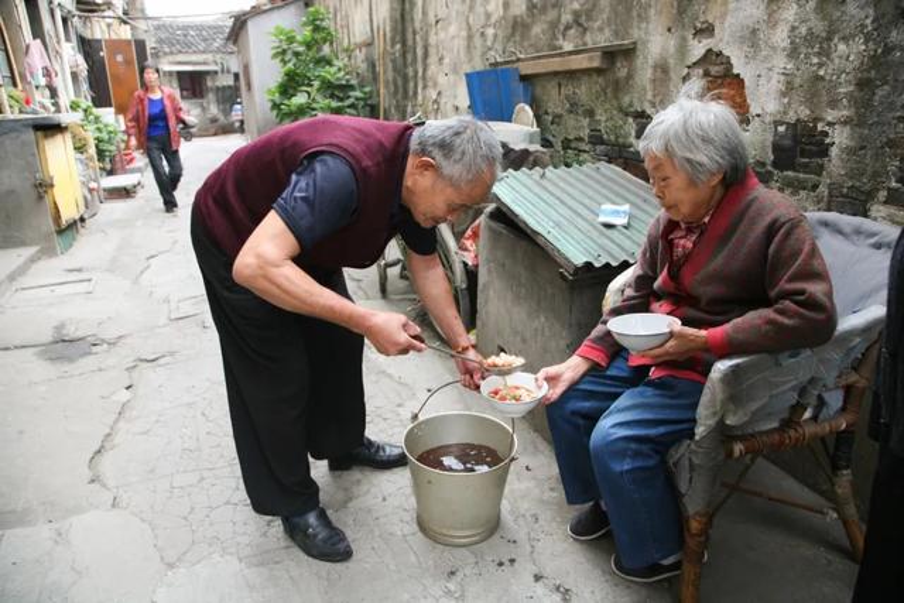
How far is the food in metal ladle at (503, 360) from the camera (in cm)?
223.6
